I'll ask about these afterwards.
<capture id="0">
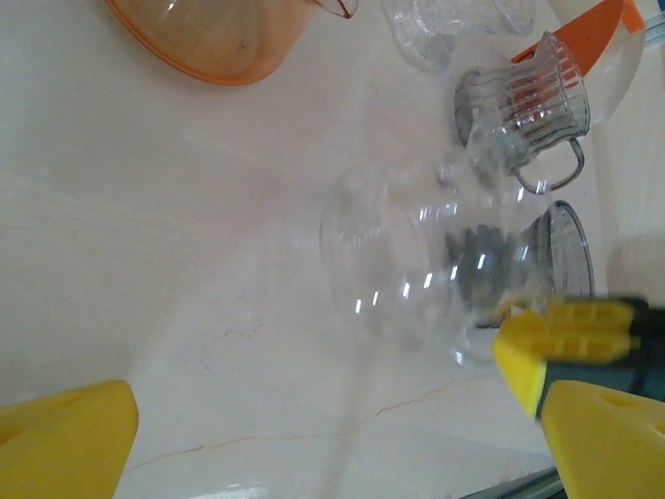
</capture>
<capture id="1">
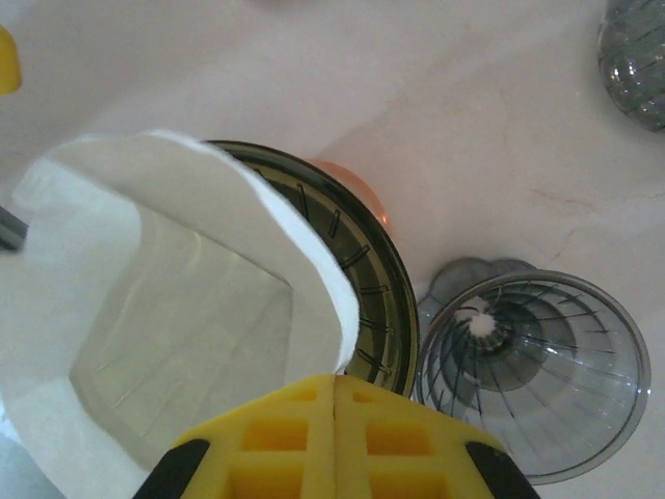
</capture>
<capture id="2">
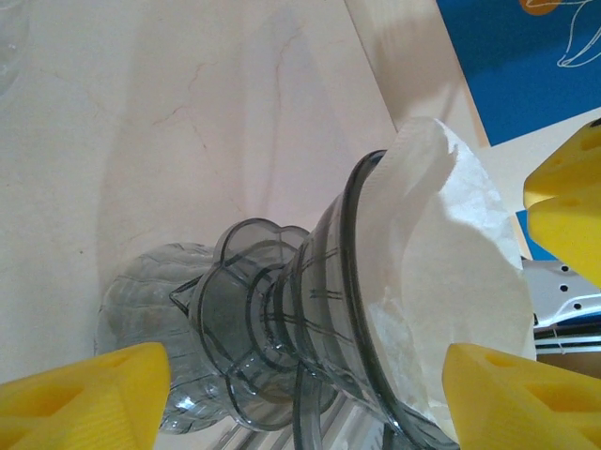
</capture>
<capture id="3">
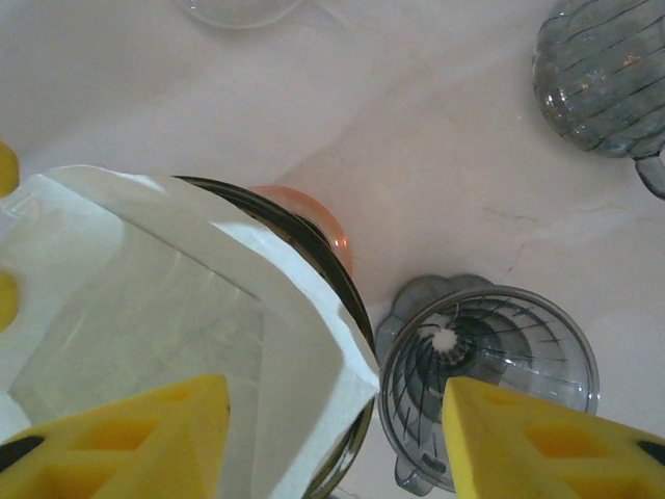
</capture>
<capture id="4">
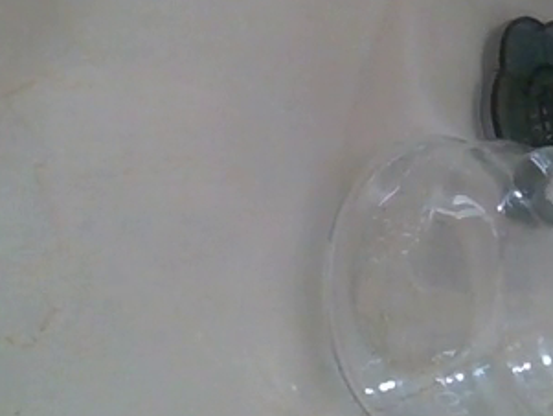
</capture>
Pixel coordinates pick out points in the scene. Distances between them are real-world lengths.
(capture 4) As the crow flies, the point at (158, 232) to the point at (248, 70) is 2.4 inches.
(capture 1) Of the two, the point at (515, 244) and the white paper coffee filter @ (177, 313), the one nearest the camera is the white paper coffee filter @ (177, 313).
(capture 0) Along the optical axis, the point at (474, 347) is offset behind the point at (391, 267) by 2.6 inches.
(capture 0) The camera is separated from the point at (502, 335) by 8.5 inches.
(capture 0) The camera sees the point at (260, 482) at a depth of 7.7 inches.
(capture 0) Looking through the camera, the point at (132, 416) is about 3.7 inches away.
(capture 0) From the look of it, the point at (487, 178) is 16.0 inches from the camera.
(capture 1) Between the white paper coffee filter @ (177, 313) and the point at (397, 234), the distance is 7.0 inches.
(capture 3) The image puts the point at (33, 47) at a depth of 10.3 inches.
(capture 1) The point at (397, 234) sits 10.5 inches from the camera.
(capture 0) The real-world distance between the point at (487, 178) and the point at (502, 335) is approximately 9.1 inches.
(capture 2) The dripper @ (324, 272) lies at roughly 4.2 inches from the camera.
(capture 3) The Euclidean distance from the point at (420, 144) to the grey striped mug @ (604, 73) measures 4.0 inches.
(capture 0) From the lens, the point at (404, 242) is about 12.0 inches away.
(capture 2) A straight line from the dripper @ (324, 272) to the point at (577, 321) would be 27.0 inches long.
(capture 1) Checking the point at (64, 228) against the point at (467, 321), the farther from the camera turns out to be the point at (467, 321).
